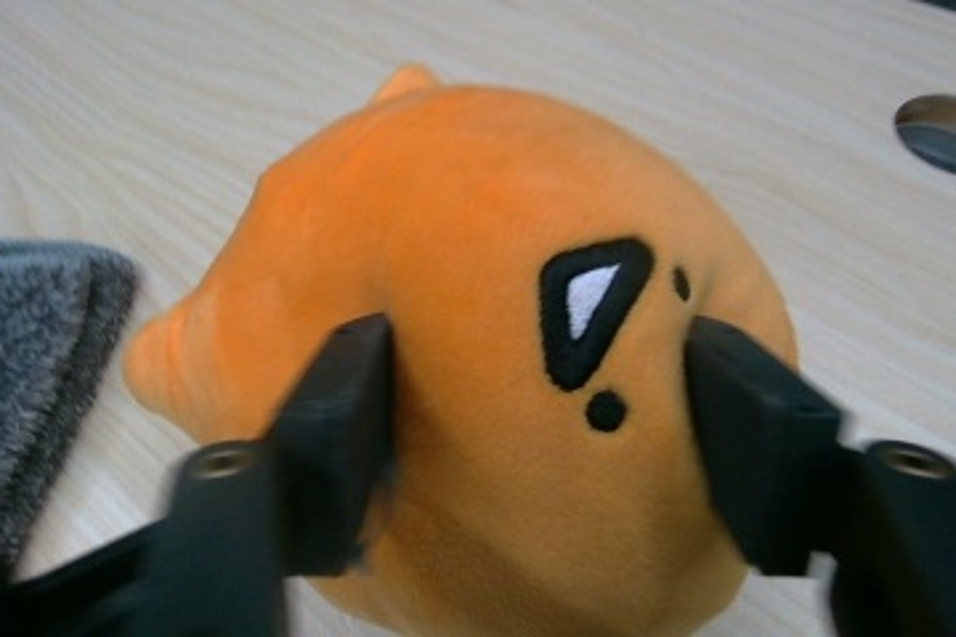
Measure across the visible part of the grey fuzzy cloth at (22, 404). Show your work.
Actual size ≈ 10.7 cm
Edge pixels: (17, 556), (28, 243)
Apparent size = √((28 - 17)² + (556 - 243)²) = 313 px
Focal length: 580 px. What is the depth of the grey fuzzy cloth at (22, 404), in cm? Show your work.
Distance from the camera = focal length · actual size / apparent size = 580 · 10.7 / 313 = 19.8 cm
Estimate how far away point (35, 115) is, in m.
0.275
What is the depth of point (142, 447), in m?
0.190
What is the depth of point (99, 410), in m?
0.197
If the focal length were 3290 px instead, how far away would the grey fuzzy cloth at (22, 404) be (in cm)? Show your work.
Distance from the camera = focal length · actual size / apparent size = 3290 · 10.7 / 313 = 112.5 cm
